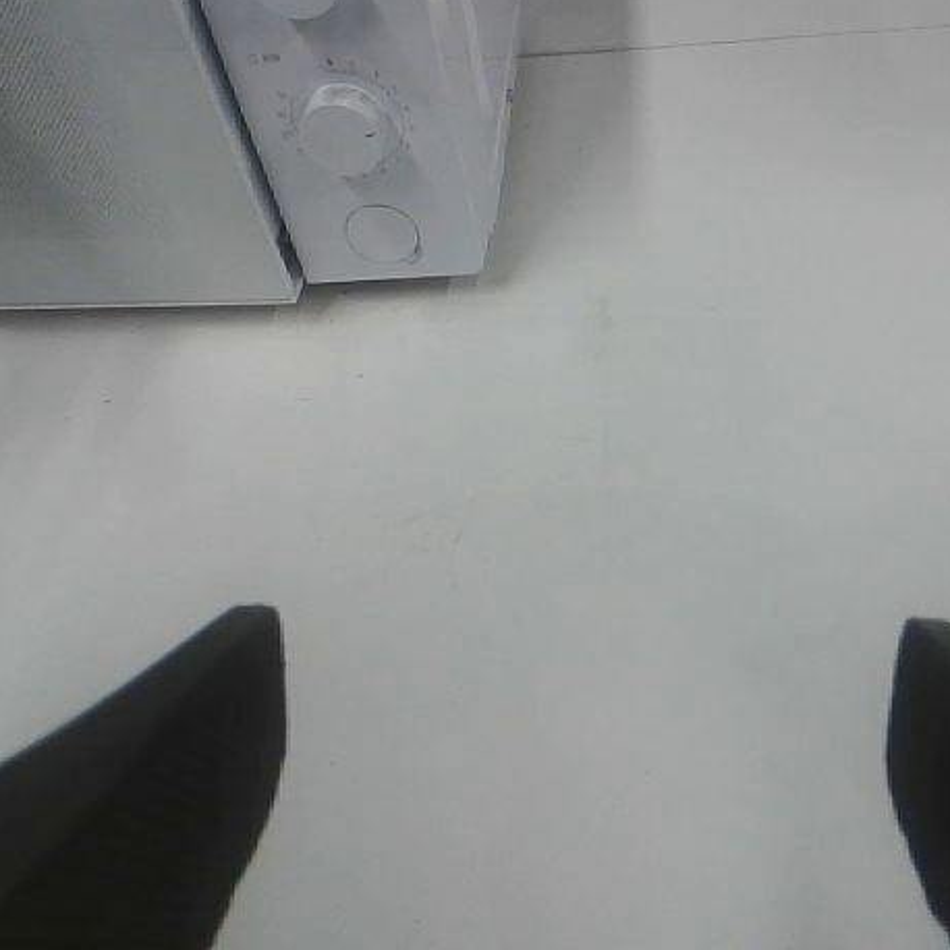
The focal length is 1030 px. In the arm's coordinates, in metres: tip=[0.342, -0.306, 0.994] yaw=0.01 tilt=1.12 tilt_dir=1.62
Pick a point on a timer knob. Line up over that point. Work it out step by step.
Timer knob: at (349, 125)
Where the gripper would land: below the image
Gap right in the image ≈ -0.105 m
Gap up in the image ≈ 0.327 m
Image right, in the arm's axes = (cos(yaw), sin(yaw)) = (cos(0.01), sin(0.01)) = (1.000, 0.010)
Image up, in the arm's axes = (-sin(yaw), cos(yaw)) = (-0.010, 1.000)
Move = gap right × image right + gap up × image up = -0.105 × (1.000, 0.010) + 0.327 × (-0.010, 1.000) = (-0.108, 0.326) m
Target = tip + move = (0.342, -0.306) + (-0.108, 0.326) = (0.234, 0.020) m
Length of the move = √((-0.108)² + 0.326²) = 0.343 m
Lined up already (within 0.02 m)? 0.343 ≥ 0.02, so no
